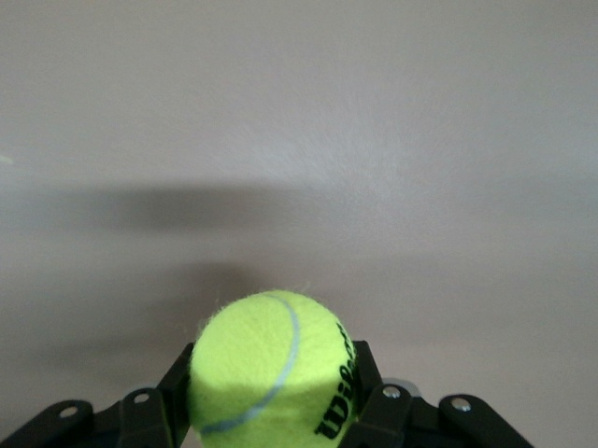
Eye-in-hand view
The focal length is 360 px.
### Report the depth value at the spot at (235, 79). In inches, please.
From the viewpoint of this photo, the spot at (235, 79) is 9.0 inches away.

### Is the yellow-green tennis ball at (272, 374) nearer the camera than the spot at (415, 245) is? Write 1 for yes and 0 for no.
1

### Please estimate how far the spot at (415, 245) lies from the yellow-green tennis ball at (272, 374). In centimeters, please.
Taking depth into account, the spot at (415, 245) and the yellow-green tennis ball at (272, 374) are 16.6 centimeters apart.

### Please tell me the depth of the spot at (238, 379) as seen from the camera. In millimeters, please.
In this image, the depth of the spot at (238, 379) is roughly 120 millimeters.

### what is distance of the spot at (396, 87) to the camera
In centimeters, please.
In this image, the depth of the spot at (396, 87) is roughly 24.2 centimeters.

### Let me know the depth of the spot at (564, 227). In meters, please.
The camera sees the spot at (564, 227) at a depth of 0.265 meters.

